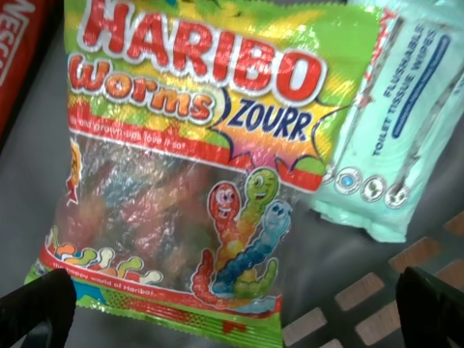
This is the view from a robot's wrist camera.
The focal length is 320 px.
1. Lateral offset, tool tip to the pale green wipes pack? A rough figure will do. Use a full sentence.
The left/right displacement of the pale green wipes pack relative to the tool tip is 4 inches right.
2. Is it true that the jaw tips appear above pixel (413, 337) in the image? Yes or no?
Yes.
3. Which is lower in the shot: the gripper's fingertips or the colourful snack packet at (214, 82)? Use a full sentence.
The gripper's fingertips are lower in the shot.
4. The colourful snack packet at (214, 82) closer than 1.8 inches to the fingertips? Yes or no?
No
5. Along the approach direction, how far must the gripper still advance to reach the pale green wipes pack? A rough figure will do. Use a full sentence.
In the gripper's forward direction, the gap from the tips to the pale green wipes pack measures 3 inches.
